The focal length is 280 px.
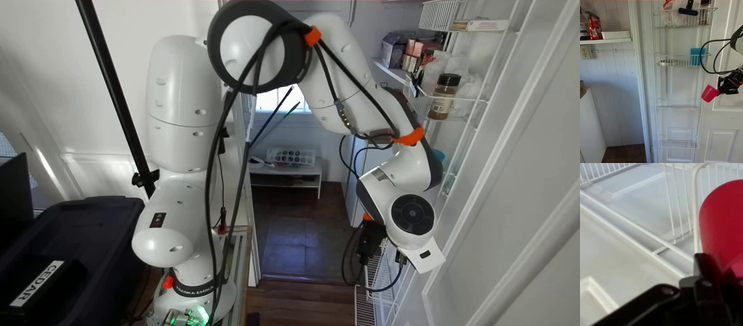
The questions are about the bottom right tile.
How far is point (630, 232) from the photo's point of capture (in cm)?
40.4

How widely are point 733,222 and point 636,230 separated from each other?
256 millimetres

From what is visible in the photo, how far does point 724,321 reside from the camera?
0.308 feet

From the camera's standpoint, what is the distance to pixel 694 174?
0.771 feet

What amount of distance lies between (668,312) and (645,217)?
12.94 inches

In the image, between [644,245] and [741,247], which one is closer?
[741,247]

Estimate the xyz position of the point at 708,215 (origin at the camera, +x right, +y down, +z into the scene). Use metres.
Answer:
(0.031, -0.019, 0.183)

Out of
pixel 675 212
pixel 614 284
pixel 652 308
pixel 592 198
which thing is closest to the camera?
pixel 652 308

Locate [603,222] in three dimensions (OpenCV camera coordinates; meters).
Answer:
(-0.093, -0.036, 0.438)

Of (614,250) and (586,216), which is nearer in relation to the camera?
(614,250)

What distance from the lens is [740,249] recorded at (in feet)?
0.464

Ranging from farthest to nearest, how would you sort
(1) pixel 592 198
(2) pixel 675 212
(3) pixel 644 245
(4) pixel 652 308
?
(1) pixel 592 198, (2) pixel 675 212, (3) pixel 644 245, (4) pixel 652 308

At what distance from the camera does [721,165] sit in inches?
21.73

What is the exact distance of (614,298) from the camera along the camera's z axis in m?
0.294

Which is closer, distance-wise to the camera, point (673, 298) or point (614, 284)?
point (673, 298)

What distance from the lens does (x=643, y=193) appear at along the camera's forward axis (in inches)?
20.26

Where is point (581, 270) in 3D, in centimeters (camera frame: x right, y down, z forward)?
(-10.0, 3.2, 34.7)

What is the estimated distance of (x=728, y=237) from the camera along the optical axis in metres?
0.153

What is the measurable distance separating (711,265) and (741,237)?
0.022m

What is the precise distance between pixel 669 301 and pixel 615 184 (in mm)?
497

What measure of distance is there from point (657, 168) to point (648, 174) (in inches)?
1.34

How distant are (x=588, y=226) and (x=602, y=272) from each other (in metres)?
0.128

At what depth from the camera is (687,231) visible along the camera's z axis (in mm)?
383
